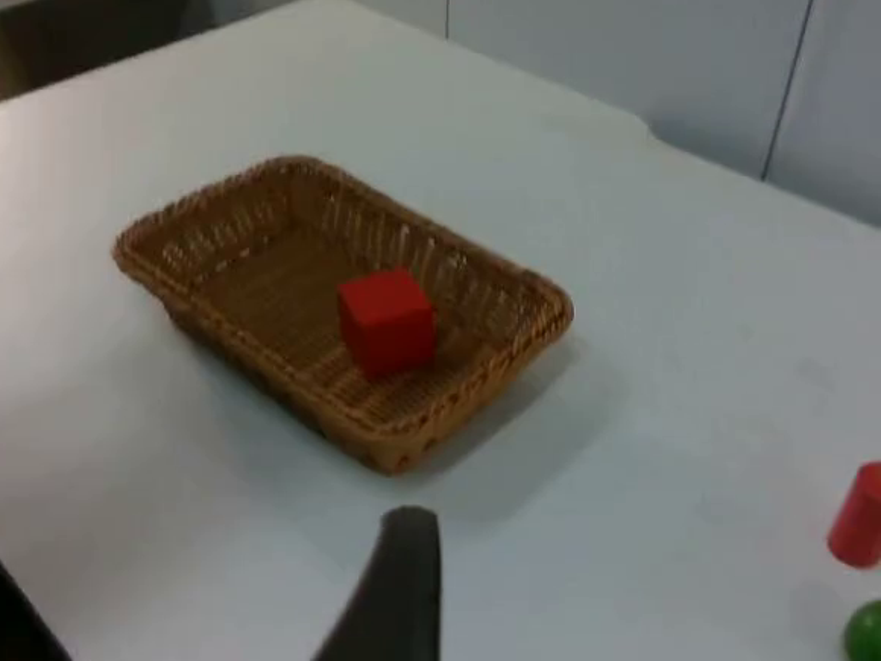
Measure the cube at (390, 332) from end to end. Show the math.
Actual span ~ 6.9 cm
Edge pixels: (373, 272), (402, 371)
Span in the image = sqrt((402 - 373)**2 + (371 - 272)**2) = 103 px
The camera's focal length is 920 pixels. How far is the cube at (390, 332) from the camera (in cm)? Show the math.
Depth = focal length * actual span / span in the image = 920 * 6.9 / 103 = 61.6 cm
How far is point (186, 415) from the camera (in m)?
0.607
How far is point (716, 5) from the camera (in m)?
0.812
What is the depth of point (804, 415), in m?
0.601
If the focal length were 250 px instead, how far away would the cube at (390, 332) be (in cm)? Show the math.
Depth = focal length * actual span / span in the image = 250 * 6.9 / 103 = 16.7 cm
